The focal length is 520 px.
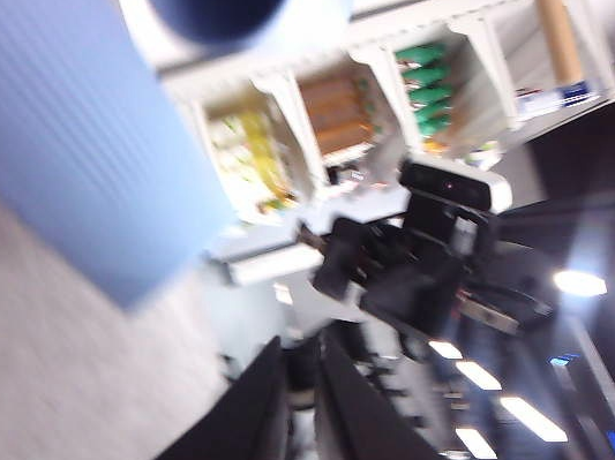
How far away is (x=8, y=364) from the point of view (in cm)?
32.8

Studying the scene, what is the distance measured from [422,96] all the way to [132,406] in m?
1.521

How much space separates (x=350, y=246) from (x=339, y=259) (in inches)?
0.50

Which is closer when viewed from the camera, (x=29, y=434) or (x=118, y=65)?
(x=118, y=65)

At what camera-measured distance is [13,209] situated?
16.9 cm

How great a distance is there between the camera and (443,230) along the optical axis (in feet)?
1.194

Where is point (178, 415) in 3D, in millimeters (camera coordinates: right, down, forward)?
(-148, 212, 600)

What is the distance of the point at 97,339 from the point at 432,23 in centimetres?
144.6

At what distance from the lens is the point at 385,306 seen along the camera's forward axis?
1.076 feet

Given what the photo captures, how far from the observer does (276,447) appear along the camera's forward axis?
9.1 centimetres

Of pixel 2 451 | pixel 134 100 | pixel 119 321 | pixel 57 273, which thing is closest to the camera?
pixel 134 100

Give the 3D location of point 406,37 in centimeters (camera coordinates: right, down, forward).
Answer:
(30.6, -59.5, 162.4)

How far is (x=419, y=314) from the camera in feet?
1.084

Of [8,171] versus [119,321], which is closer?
[8,171]

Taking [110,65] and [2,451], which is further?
[2,451]

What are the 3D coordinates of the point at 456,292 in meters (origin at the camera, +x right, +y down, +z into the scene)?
(0.097, 0.041, 0.345)

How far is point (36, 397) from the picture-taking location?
0.346 metres

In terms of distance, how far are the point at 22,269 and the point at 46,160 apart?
0.243m

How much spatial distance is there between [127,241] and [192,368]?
558 mm

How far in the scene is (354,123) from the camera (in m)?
1.678

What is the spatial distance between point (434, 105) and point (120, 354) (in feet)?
5.139

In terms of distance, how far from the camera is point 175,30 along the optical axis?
258 mm

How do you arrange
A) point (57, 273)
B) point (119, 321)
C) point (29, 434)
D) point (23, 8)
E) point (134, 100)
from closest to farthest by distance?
1. point (23, 8)
2. point (134, 100)
3. point (29, 434)
4. point (57, 273)
5. point (119, 321)
